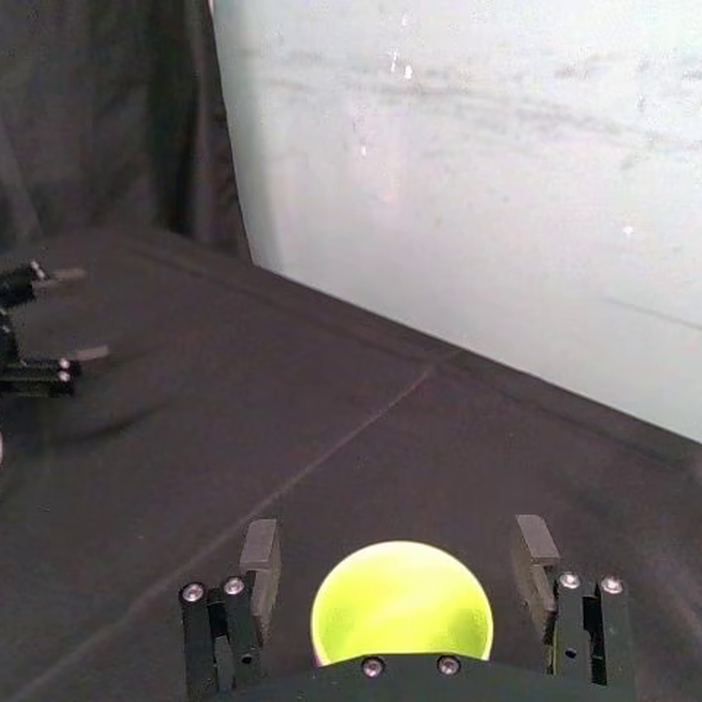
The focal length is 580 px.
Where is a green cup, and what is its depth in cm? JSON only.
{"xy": [401, 595], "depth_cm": 24.9}
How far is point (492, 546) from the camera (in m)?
0.34
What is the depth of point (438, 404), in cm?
45.3
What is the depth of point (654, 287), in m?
0.64
